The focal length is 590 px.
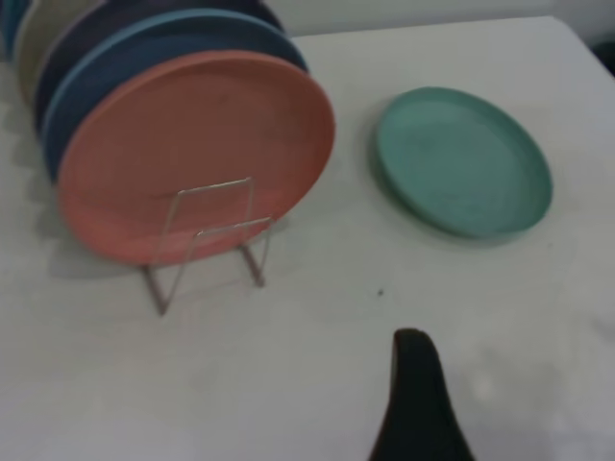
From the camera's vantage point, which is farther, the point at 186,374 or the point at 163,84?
the point at 186,374

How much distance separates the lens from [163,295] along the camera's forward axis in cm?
46.4

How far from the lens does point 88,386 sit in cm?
41.3

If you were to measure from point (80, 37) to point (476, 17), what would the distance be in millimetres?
609

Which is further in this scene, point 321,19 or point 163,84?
point 321,19

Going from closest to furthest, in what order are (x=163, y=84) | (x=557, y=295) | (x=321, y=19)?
(x=163, y=84) < (x=557, y=295) < (x=321, y=19)

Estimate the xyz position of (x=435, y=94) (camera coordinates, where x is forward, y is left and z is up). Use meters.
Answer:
(0.673, -0.138, 0.163)

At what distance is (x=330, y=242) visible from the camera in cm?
54.0

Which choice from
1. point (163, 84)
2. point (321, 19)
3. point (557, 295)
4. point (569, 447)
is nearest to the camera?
point (163, 84)

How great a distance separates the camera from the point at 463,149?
0.65m

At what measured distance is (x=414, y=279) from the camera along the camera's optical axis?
54.3 centimetres

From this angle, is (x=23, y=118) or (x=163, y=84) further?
(x=23, y=118)

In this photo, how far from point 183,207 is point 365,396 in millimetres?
206

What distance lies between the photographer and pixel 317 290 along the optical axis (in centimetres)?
50.8

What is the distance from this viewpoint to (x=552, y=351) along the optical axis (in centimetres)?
53.9

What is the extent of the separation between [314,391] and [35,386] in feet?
0.65

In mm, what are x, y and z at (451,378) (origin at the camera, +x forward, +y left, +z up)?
(495, -115, -119)

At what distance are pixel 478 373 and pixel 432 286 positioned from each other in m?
0.09

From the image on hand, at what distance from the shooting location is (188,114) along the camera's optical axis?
0.39m

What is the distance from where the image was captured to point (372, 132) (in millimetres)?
638

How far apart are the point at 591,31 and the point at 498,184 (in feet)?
1.58

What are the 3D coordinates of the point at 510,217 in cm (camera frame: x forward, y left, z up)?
(60.5, -20.1, 2.0)

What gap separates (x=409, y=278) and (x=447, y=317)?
0.05m
